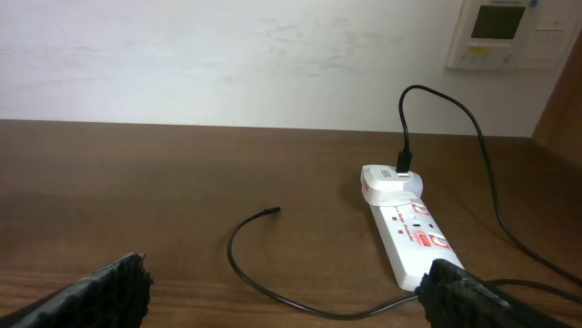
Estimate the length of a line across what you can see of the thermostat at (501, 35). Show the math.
Actual size: about 13.8 cm
Opposite edges: (454, 35), (529, 35)
Size in the image = 529 - 454 = 75 px
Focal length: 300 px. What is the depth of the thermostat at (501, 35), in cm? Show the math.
Depth = focal length * actual size / size in the image = 300 * 13.8 / 75 = 55.2 cm
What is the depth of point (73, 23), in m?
0.519
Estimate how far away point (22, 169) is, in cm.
44.7
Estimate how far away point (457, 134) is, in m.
0.639
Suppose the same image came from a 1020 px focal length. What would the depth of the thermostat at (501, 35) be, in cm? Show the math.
Depth = focal length * actual size / size in the image = 1020 * 13.8 / 75 = 187.7 cm
